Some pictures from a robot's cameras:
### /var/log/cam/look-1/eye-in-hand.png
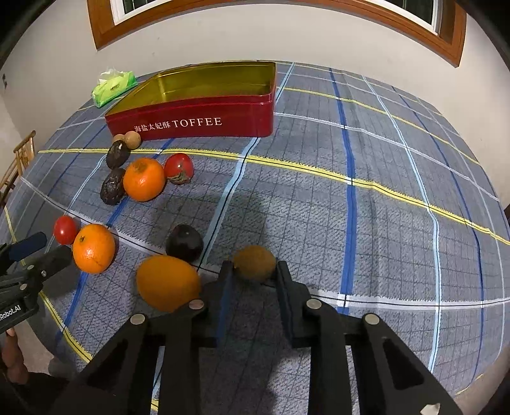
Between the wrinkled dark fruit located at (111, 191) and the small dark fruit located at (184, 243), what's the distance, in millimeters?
98 millimeters
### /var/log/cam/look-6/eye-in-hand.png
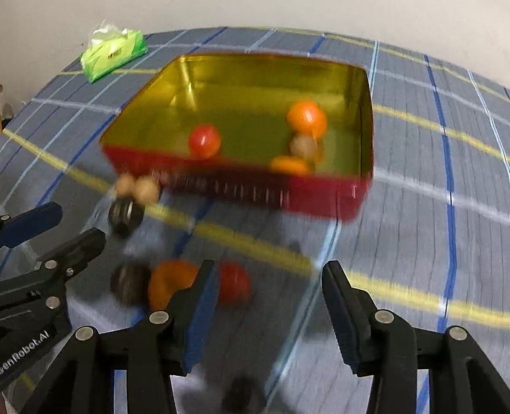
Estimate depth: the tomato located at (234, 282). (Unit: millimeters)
158 millimeters
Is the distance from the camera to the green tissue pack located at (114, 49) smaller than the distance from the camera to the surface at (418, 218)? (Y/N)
N
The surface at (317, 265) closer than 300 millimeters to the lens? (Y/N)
Y
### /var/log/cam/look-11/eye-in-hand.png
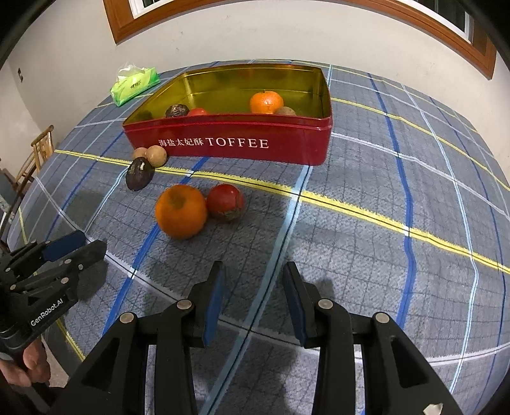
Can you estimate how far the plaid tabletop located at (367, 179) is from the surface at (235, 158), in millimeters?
132 millimeters
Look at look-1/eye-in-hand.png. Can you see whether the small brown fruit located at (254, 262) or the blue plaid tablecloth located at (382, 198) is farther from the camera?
the blue plaid tablecloth
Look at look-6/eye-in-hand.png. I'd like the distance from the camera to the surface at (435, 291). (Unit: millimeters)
156 millimeters
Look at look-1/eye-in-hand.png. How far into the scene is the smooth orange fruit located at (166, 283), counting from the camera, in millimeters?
98 millimeters
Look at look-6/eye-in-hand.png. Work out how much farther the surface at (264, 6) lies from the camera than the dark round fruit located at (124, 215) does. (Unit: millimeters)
316 millimeters
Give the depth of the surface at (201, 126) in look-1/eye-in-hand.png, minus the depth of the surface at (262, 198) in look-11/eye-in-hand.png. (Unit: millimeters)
41 millimeters
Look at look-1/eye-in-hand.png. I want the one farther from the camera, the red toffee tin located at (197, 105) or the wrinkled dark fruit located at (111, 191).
the red toffee tin
